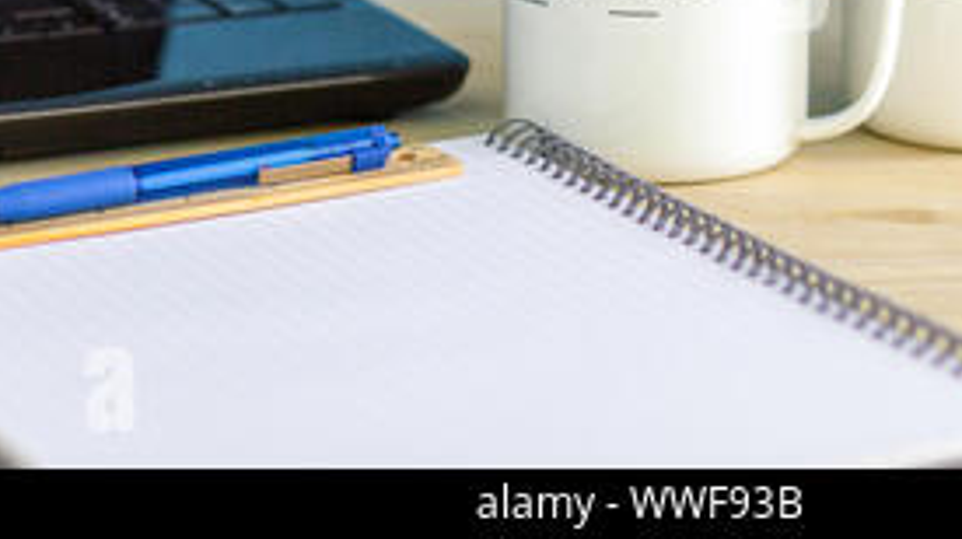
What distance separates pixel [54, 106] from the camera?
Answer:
The depth is 101 centimeters.
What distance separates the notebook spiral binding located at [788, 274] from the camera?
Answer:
The depth is 89 centimeters.
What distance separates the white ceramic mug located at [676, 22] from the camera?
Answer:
The depth is 100 centimeters.
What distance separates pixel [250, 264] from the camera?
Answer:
The depth is 91 centimeters.
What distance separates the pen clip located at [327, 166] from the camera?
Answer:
The depth is 98 centimeters.
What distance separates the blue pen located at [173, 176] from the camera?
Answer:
The depth is 95 centimeters.
